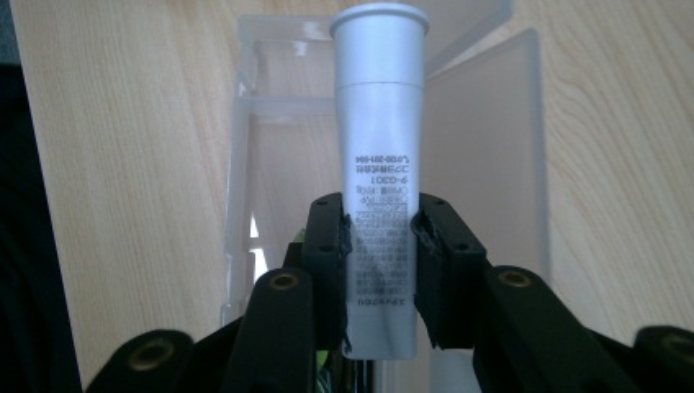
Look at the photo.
Quick one: the white glue stick seen at (380,172) or the point at (316,84), which is farther out from the camera? point at (316,84)
Which has more distance from the camera: the point at (354,27) or the point at (634,228)? point at (634,228)
What is the distance between the camera and the point at (524,56)? I need it in cm. No need to be exact. Number only. 19
Give me the depth of the point at (179,228). I need it in cm. No need to be exact. Number only. 18
How far would I have to move to get from the white glue stick seen at (380,172) to the point at (316,84) in a straight line? I need it in cm. No need to be exact. Number only. 12
How far away from the viewer does the point at (46,225) sit? I need it in cm. No need to be exact. Number only. 21
what is distance of the point at (608,141) to the camera
I need it in cm. No need to be exact. Number only. 18
What's the as-the-crow-flies distance from the point at (354,27) to the point at (524,56)? I need it in cm. No need to be exact. Number only. 15
